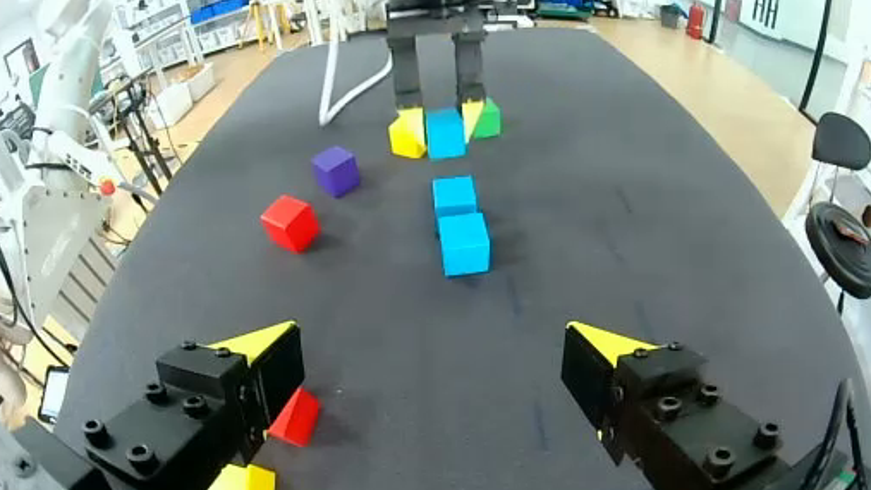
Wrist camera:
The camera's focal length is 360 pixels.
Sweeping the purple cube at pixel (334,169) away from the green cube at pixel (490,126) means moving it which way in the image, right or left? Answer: Left
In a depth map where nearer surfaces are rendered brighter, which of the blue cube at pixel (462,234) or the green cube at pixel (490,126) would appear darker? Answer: The green cube
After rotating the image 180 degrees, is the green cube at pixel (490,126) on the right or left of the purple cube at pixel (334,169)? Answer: Left
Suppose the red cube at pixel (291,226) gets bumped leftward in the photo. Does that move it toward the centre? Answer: No
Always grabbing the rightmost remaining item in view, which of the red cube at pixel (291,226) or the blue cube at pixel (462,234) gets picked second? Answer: The red cube
